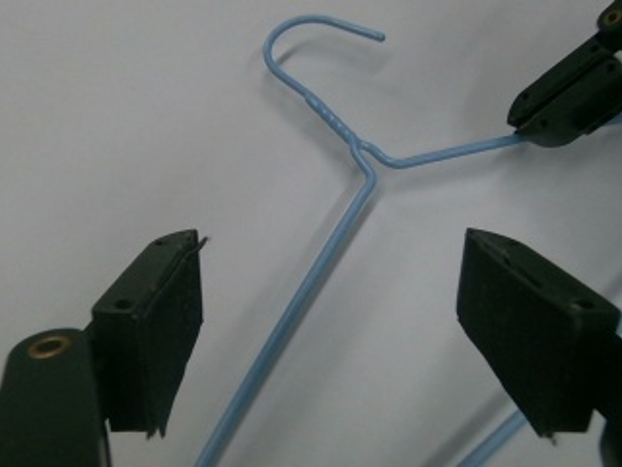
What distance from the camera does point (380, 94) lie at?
0.700 feet

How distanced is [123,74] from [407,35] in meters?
0.15

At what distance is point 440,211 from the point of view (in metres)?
0.18

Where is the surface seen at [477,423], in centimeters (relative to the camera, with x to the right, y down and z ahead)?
(5.7, 6.5, 14.7)

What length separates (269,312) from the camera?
162 mm

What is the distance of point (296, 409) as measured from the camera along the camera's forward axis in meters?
0.15

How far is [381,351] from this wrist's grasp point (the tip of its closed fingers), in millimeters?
60

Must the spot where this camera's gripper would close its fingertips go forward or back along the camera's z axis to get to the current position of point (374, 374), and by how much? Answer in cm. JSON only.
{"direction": "forward", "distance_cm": 3.9}

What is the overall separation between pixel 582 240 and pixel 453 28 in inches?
5.24

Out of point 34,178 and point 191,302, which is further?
point 34,178

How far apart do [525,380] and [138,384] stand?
68 mm

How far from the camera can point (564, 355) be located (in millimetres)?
70

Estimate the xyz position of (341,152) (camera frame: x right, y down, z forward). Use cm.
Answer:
(1.4, -3.7, 19.6)

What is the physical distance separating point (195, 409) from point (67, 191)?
11.2cm

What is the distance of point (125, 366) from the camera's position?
2.65 inches

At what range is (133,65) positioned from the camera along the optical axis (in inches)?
8.60

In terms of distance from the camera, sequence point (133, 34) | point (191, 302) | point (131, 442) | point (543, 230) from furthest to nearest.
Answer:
point (133, 34) → point (543, 230) → point (131, 442) → point (191, 302)

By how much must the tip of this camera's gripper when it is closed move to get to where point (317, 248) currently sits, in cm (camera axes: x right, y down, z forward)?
(0.0, -0.2, 6.1)

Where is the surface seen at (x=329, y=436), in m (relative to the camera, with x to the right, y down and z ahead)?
(0.006, 0.069, 0.143)

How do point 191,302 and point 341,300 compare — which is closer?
point 191,302

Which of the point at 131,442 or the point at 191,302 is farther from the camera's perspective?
the point at 131,442

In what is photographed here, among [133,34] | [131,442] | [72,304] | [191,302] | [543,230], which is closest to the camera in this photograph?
[191,302]

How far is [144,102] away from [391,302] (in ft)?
0.50

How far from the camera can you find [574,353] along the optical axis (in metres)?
0.07

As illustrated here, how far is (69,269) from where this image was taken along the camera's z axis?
0.17 metres

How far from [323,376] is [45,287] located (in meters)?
0.12

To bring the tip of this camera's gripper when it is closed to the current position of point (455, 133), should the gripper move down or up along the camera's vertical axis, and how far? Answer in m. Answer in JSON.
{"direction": "up", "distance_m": 0.055}
